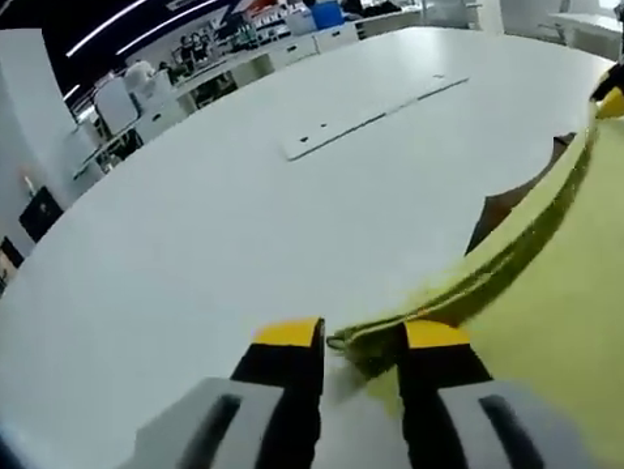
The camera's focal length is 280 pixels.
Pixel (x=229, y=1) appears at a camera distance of 413.1 cm.
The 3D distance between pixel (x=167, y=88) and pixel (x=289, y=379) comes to 229.9 cm.
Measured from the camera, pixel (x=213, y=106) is 68.6 cm away.
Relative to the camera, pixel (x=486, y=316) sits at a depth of 11.1 cm.
